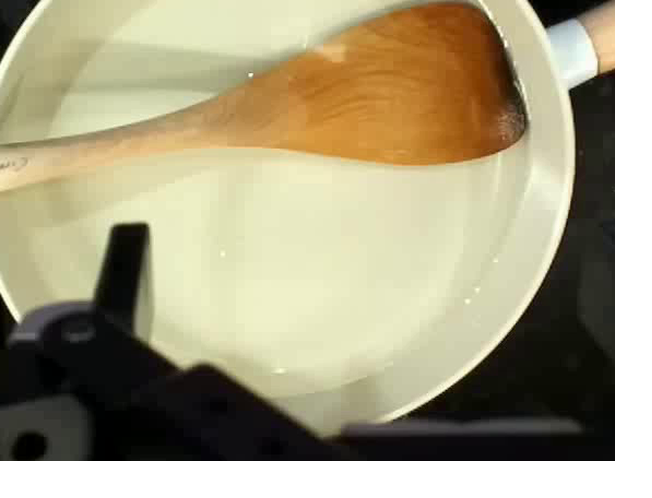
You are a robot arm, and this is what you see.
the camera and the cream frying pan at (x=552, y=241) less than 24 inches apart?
Yes
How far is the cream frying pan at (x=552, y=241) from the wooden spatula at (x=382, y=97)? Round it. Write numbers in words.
Four inches
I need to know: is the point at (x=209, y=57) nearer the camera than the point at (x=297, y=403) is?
Yes
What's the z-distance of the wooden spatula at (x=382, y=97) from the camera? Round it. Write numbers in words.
Sixteen inches
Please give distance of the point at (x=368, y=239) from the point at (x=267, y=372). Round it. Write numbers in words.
Four inches
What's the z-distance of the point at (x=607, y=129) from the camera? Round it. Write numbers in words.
Nineteen inches
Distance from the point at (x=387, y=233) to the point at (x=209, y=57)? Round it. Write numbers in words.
Six inches
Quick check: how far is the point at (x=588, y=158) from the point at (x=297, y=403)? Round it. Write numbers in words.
Nine inches
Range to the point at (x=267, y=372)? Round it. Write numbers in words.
Eighteen inches
